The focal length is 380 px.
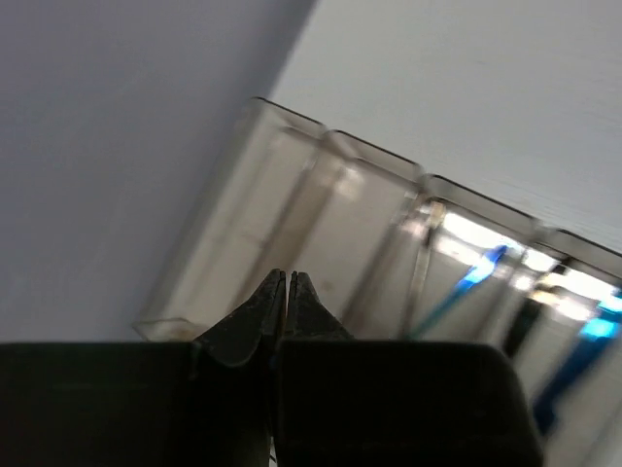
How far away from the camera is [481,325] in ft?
0.919

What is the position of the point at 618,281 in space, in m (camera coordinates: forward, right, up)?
(0.250, 0.209, -0.029)

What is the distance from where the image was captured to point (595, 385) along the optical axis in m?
0.249

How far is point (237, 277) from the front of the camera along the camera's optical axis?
14.56 inches

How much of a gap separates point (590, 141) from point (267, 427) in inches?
12.01

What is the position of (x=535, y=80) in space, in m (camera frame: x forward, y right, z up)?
(0.287, 0.176, 0.119)

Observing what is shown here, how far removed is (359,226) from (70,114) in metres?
0.235

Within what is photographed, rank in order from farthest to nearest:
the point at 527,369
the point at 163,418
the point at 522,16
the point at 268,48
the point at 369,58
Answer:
the point at 268,48 > the point at 369,58 > the point at 522,16 > the point at 527,369 > the point at 163,418

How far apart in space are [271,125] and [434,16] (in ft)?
0.564

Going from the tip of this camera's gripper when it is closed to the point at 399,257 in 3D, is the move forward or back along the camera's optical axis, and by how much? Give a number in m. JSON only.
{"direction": "forward", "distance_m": 0.161}

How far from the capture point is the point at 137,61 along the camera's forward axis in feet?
0.955

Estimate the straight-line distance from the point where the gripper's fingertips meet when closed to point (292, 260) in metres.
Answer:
0.196

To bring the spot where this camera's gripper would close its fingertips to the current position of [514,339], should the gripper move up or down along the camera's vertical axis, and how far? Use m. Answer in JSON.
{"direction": "down", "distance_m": 0.056}

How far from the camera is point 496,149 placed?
0.957ft

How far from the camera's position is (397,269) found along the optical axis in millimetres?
310

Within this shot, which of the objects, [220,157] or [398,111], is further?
[220,157]

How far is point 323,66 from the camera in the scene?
0.361m

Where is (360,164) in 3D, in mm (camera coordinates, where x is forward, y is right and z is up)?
(333, 49, 63)

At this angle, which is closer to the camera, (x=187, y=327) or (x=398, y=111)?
(x=398, y=111)

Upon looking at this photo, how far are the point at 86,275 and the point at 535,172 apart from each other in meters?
0.382

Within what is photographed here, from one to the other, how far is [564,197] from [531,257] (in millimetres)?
49

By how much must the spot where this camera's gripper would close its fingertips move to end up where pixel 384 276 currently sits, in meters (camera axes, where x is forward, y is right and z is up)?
(0.164, 0.071, -0.016)

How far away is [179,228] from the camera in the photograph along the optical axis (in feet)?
1.346

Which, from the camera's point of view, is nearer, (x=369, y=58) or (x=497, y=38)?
(x=497, y=38)

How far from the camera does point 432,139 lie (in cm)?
31.2

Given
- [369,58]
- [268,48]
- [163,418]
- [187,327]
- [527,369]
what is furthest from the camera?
[268,48]

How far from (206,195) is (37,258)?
0.534 feet
